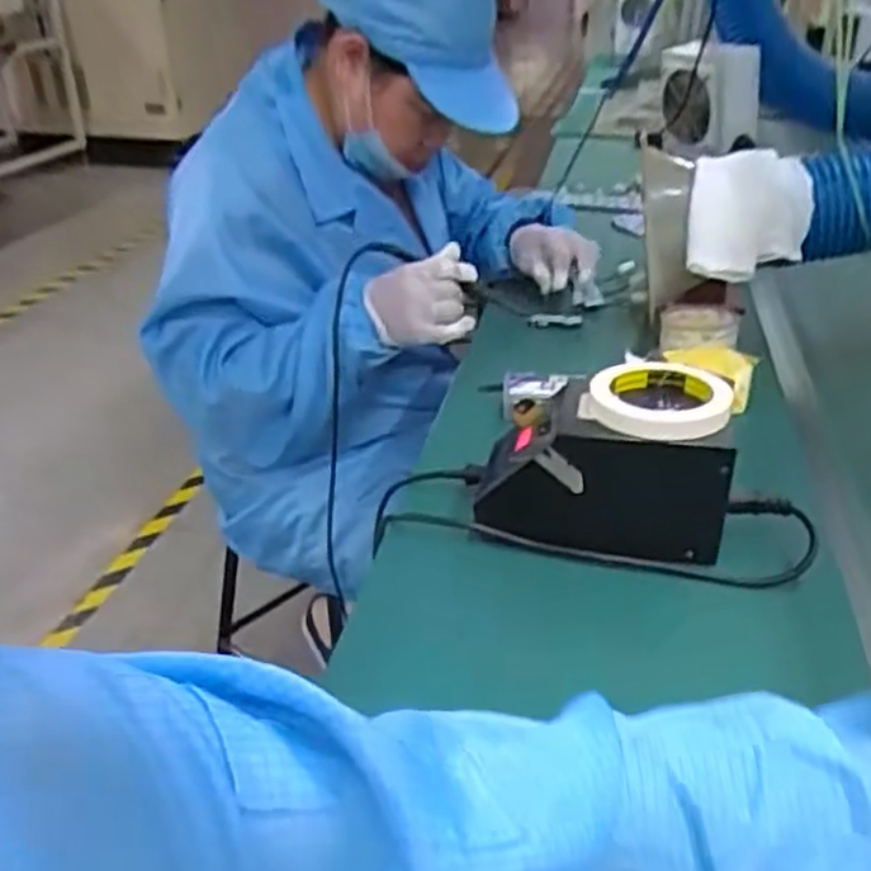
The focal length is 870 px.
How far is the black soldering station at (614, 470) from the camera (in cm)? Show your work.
Opposite edges: (492, 447), (729, 493)
Actual size ≈ 18.3 cm
Apparent size = sqrt((729 - 492)^2 + (493 - 447)^2) = 241 px
Distance = focal length * actual size / apparent size = 870 * 18.3 / 241 = 66.1 cm
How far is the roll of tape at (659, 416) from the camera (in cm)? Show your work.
Opposite edges: (580, 399), (732, 415)
Actual size ≈ 11.3 cm
Apparent size = sqrt((732 - 580)^2 + (415 - 399)^2) = 153 px
Distance = focal length * actual size / apparent size = 870 * 11.3 / 153 = 64.3 cm
